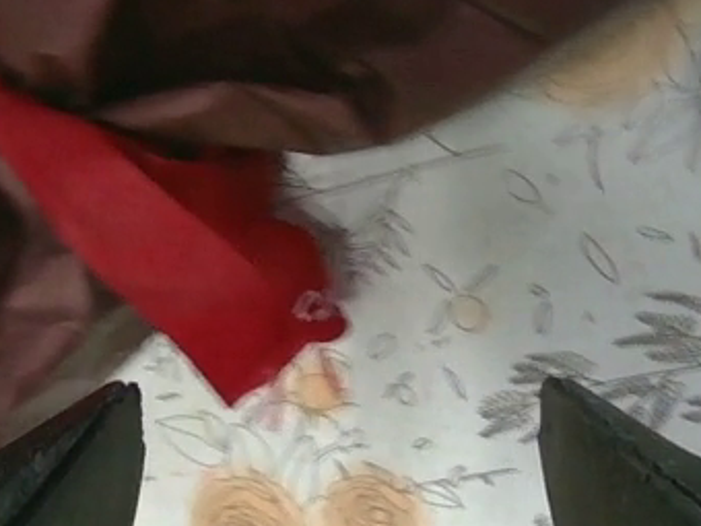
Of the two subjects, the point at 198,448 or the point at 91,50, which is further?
the point at 198,448

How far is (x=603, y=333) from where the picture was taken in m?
0.21

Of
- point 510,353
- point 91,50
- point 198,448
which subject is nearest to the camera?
point 91,50

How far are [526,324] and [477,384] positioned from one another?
0.80 inches

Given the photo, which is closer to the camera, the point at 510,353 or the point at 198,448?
the point at 510,353

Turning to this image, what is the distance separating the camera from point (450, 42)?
16.1cm

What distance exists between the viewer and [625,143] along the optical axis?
20.2 centimetres

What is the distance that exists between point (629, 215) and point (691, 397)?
0.142 feet

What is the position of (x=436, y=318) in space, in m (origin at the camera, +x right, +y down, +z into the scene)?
(0.022, 0.014, 0.226)

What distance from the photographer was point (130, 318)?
0.24m

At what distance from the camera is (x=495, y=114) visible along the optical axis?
0.21 meters

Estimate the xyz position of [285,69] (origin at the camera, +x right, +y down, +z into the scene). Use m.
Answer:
(-0.014, -0.040, 0.188)

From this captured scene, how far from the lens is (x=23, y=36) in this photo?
0.635 feet

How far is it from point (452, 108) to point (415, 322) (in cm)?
7.2

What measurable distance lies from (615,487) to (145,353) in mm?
188

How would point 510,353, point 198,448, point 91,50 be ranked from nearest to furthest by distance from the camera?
point 91,50 → point 510,353 → point 198,448

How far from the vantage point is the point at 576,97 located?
20.6cm

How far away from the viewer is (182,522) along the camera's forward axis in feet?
0.88

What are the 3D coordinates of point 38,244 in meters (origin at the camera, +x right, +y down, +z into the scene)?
(-0.078, -0.005, 0.223)

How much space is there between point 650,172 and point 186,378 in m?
0.14

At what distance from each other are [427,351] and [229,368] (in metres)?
0.06

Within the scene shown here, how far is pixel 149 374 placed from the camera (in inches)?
10.58
